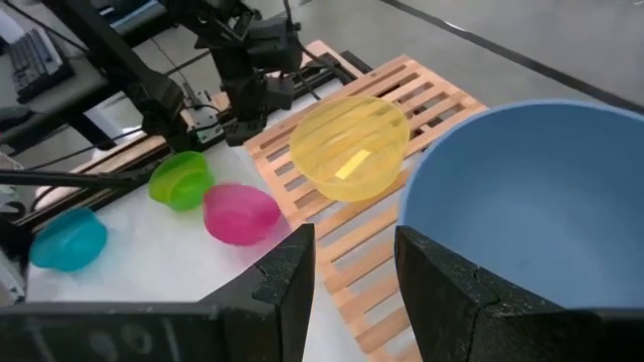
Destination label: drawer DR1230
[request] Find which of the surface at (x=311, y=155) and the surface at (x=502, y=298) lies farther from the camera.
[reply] surface at (x=311, y=155)
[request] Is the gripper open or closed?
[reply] open
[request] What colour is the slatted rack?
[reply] light brown
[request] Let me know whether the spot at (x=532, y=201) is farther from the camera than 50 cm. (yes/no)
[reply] No
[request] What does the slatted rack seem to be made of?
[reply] wood
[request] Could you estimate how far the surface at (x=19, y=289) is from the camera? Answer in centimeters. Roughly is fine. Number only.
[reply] 59
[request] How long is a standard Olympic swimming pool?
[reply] 50 metres
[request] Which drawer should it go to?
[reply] DR1230
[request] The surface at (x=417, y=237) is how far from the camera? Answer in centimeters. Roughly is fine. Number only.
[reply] 9
